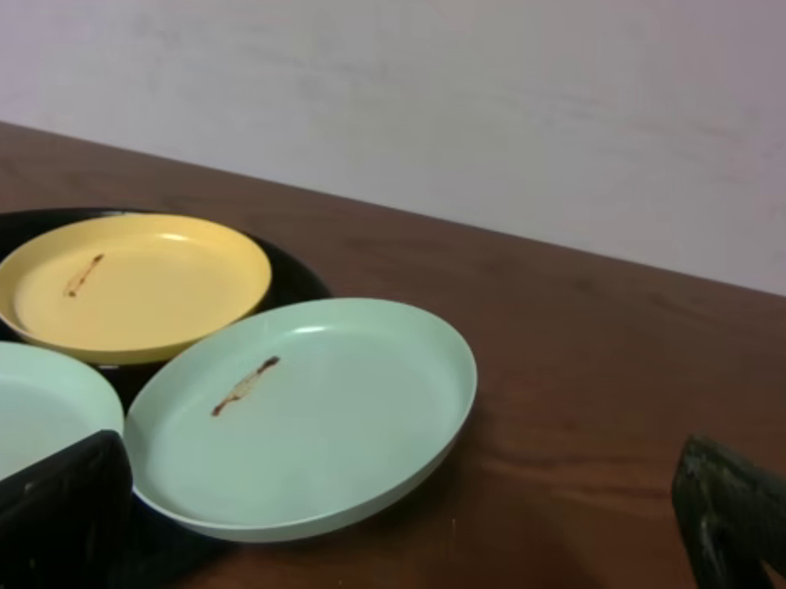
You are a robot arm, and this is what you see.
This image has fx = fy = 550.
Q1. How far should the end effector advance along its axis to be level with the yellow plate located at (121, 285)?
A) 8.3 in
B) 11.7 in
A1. B

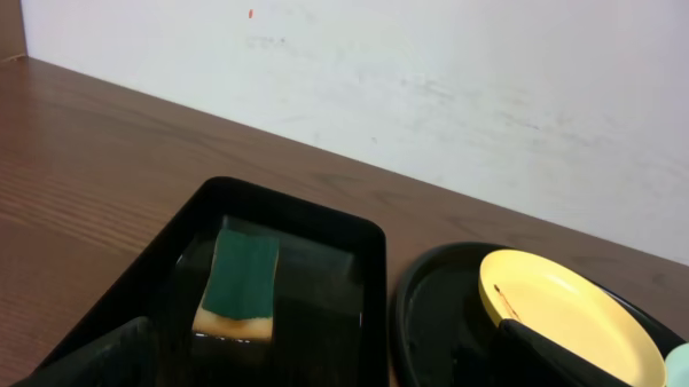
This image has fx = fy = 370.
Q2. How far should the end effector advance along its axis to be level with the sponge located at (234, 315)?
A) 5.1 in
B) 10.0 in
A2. A

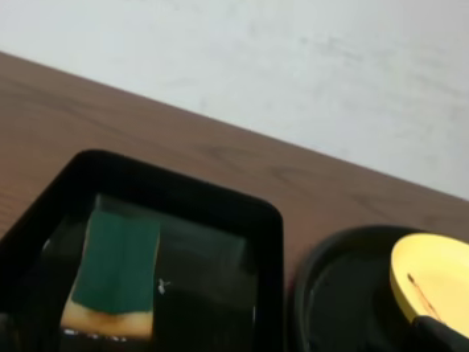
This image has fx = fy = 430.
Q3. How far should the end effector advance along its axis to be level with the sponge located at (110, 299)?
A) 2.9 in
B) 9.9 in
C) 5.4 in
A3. C

